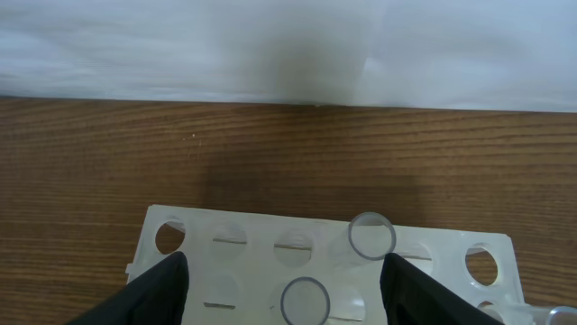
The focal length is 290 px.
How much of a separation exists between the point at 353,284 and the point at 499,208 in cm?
17.3

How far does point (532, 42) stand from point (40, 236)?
16.05 inches

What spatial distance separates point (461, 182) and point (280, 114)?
0.553 ft

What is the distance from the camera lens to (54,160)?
27.1 cm

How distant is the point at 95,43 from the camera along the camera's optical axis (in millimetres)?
233

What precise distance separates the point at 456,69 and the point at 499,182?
0.334ft

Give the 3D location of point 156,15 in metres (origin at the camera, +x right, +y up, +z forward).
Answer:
(-0.090, 0.104, 0.204)

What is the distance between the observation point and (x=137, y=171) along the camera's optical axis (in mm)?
262

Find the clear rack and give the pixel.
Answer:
(248, 272)

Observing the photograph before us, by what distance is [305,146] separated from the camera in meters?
0.263

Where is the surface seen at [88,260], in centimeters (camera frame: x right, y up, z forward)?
(-15.6, -7.8, 23.3)

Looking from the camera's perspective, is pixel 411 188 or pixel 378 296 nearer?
pixel 378 296

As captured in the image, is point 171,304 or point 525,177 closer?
point 171,304

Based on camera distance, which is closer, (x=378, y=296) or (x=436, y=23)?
(x=378, y=296)

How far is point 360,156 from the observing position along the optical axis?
0.845ft

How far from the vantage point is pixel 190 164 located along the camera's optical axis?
26.2 centimetres

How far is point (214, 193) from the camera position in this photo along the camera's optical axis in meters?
0.250

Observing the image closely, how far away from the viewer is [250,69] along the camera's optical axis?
24.5cm
